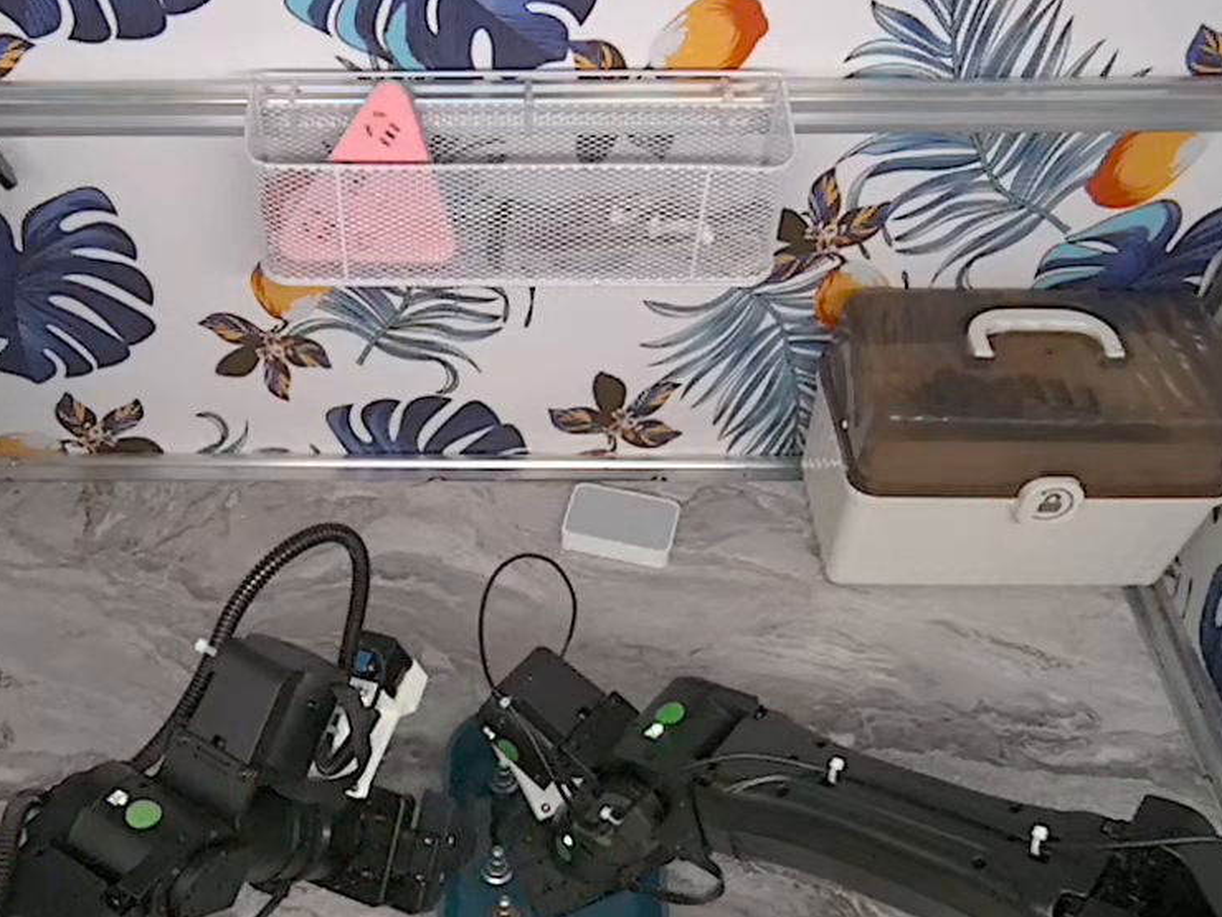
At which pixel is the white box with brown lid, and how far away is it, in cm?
(933, 463), 104.3 cm
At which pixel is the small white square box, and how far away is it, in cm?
(626, 524), 117.4 cm
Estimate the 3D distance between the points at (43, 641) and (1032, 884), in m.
0.871
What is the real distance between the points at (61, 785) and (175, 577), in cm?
60.0
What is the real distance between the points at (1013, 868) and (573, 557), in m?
0.697
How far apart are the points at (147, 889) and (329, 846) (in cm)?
15.8
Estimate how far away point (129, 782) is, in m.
0.568
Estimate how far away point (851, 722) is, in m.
1.051
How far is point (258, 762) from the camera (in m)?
0.603
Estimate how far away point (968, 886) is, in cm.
51.2
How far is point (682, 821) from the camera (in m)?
0.611
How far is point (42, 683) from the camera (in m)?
1.084
